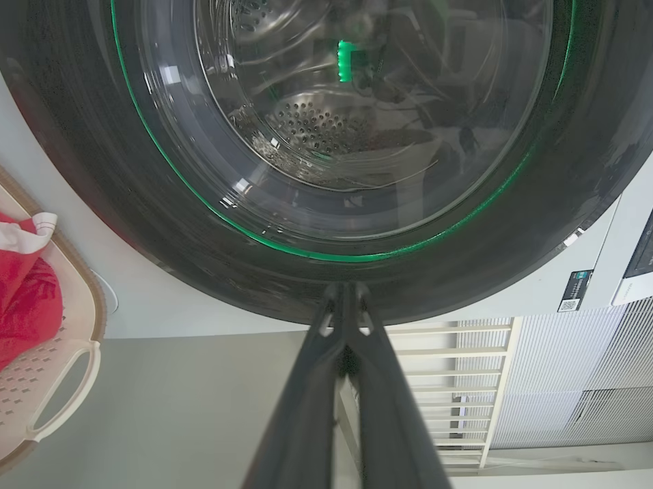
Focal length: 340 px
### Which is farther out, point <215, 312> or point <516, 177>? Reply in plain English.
Of point <215, 312> and point <516, 177>, the one with the larger depth is point <215, 312>.

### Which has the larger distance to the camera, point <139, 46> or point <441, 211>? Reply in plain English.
In this photo, of point <139, 46> and point <441, 211>, the more distant one is point <441, 211>.

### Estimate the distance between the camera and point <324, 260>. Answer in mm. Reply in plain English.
The camera depth at point <324, 260> is 338 millimeters.

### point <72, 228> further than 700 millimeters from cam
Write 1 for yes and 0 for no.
0

